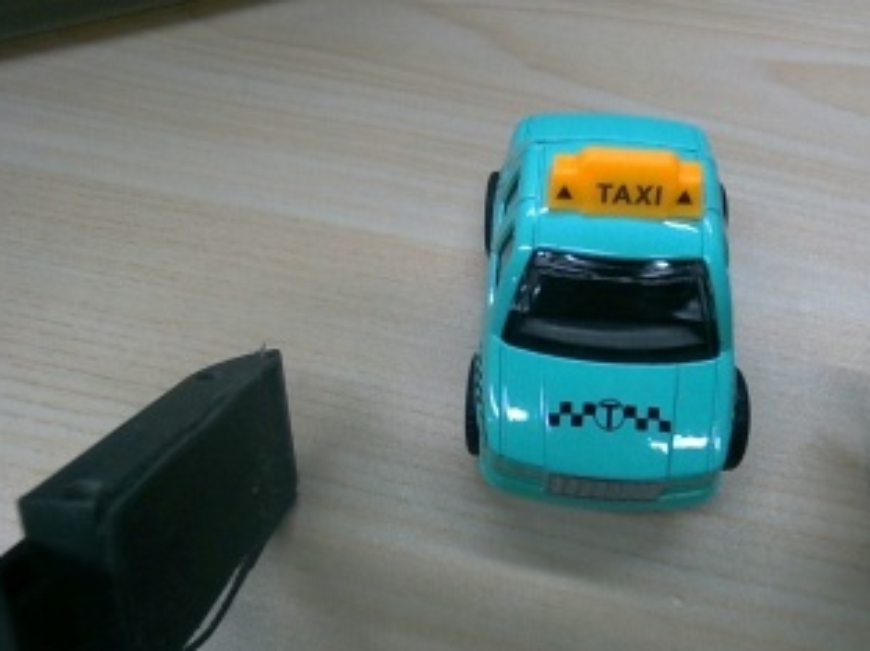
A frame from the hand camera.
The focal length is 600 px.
> How much jaw opening does the teal toy taxi require?
About 3.3 centimetres.
> Length of the teal toy taxi (longest side)?
About 6.1 centimetres.
> distance from camera to the teal toy taxi?
About 7.9 centimetres.
